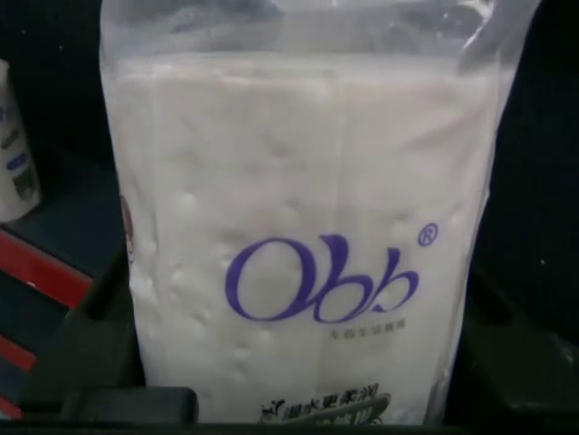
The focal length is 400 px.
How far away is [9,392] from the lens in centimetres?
89.7

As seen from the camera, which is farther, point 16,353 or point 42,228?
point 16,353

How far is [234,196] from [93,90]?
1.400 ft

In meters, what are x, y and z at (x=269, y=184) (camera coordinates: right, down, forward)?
(-0.003, -0.005, 0.060)

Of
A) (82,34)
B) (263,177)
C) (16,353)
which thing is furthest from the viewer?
(16,353)

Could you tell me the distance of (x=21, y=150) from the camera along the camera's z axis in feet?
1.20

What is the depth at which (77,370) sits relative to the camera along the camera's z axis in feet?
0.23

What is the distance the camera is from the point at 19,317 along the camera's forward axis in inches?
27.55

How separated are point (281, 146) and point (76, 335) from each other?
56 millimetres

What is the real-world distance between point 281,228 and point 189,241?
15 mm

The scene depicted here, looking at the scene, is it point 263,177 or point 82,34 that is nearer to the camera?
point 263,177

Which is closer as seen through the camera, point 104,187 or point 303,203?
point 303,203

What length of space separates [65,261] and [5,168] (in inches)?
4.23

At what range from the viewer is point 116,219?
42.2 cm

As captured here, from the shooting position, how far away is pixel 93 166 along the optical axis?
46.2 centimetres

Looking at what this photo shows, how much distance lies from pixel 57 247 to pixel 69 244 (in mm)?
12

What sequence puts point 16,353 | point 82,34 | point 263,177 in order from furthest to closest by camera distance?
point 16,353
point 82,34
point 263,177

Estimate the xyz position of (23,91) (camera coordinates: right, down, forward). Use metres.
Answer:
(-0.319, -0.152, 0.443)

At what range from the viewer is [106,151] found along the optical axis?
456mm

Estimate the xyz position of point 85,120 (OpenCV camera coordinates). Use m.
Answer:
(-0.238, -0.113, 0.438)

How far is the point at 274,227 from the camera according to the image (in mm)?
63

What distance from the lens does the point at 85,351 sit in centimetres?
7.2
